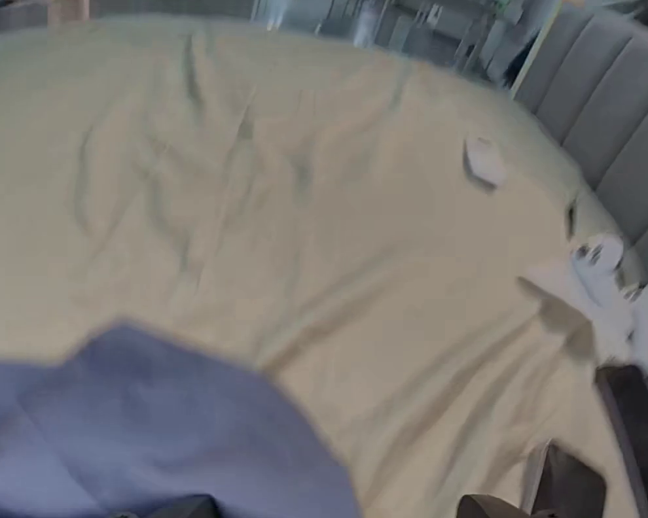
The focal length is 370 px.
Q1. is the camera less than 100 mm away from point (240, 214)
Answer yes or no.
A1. no

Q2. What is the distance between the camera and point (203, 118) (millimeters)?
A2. 447 mm

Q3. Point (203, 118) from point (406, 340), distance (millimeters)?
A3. 370 mm

